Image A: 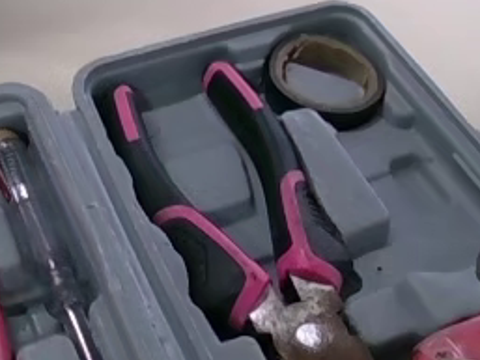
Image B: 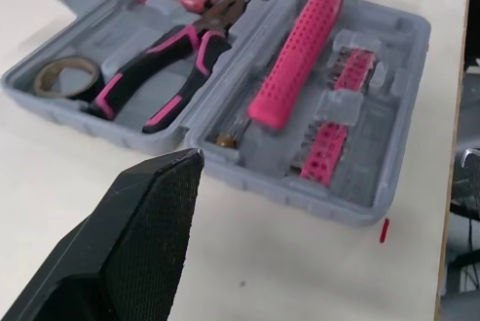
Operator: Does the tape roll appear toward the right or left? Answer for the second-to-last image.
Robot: Right.
